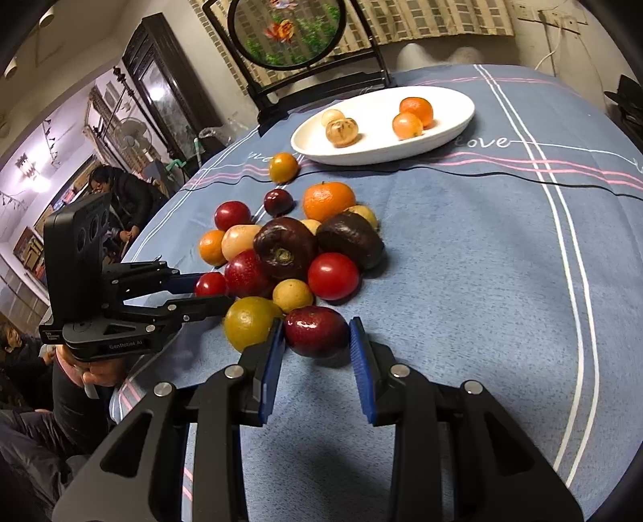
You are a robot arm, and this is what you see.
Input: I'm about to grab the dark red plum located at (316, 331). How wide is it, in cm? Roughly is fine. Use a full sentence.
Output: A gripper closing on the dark red plum located at (316, 331) needs an opening of about 3 cm.
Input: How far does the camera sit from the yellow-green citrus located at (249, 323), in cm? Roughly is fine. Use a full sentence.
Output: The estimated depth of the yellow-green citrus located at (249, 323) from the camera is 13 cm.
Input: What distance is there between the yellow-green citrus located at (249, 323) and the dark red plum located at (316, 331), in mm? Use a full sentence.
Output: As the crow flies, the yellow-green citrus located at (249, 323) to the dark red plum located at (316, 331) is 47 mm.
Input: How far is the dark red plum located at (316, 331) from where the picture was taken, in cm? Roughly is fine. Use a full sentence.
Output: The range from the camera to the dark red plum located at (316, 331) is 11 cm.
